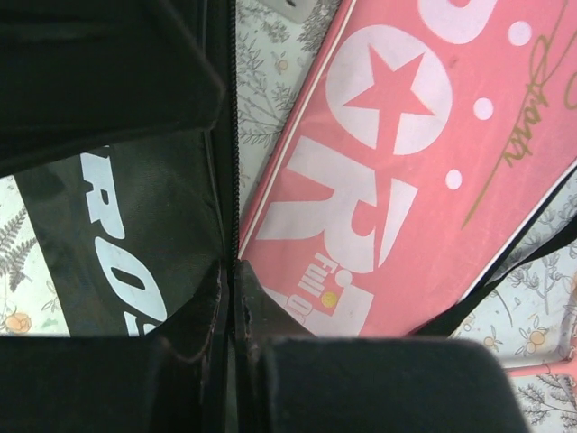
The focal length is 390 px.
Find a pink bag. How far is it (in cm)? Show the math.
Location: (449, 117)
Edges: (300, 94), (542, 203)
Size in pixels = sqrt((542 - 300)^2 + (203 - 94)^2) = 265 px
True size ≈ 21.1 cm
Depth = focal length * true size / size in pixels = 390 * 21.1 / 265 = 31.1 cm
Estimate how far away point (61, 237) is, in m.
0.28
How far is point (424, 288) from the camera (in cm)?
30.2
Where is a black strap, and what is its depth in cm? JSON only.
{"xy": [444, 324], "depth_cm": 30.2}
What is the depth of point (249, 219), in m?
0.30
